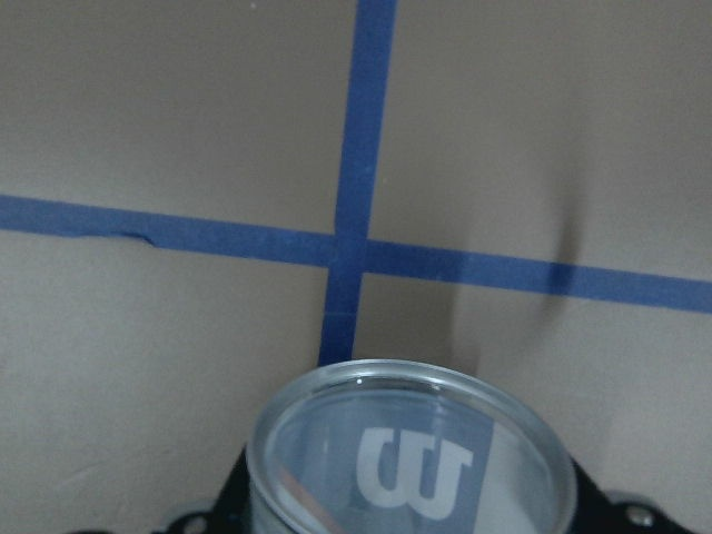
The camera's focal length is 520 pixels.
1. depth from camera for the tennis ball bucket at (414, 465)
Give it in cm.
13.8 cm
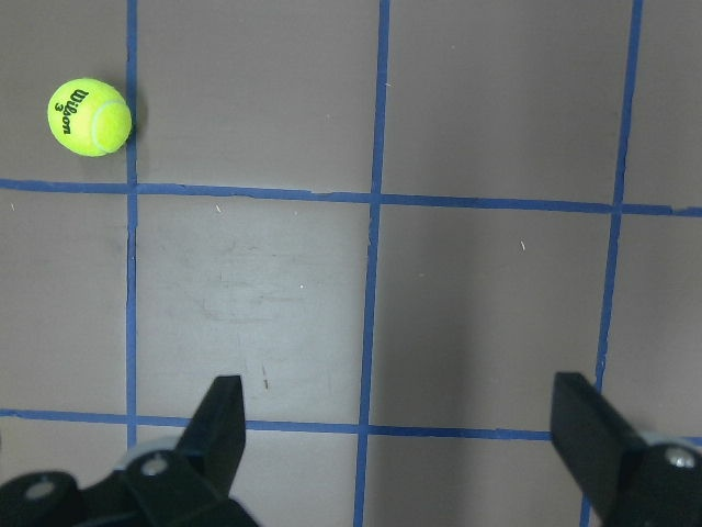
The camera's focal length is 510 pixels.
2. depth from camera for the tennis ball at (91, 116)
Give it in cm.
44.0 cm
